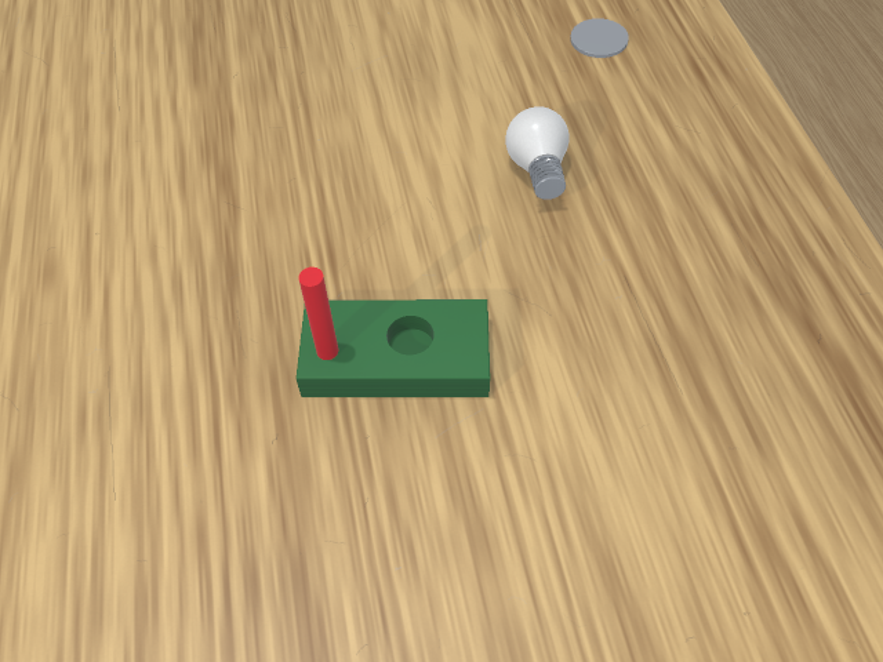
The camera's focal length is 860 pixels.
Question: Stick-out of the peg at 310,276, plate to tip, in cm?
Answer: 3.9 centimeters

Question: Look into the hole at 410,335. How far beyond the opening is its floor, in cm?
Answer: 0.8 centimeters

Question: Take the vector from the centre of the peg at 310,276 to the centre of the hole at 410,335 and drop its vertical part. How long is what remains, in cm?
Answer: 2.7 centimeters

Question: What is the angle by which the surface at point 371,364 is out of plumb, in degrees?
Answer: 90 deg

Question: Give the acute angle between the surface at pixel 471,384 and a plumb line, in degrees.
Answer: 2 deg

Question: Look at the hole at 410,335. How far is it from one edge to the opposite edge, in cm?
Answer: 1.6 centimeters

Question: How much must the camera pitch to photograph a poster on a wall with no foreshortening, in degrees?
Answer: 56 deg

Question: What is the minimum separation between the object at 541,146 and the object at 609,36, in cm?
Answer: 5.7 centimeters

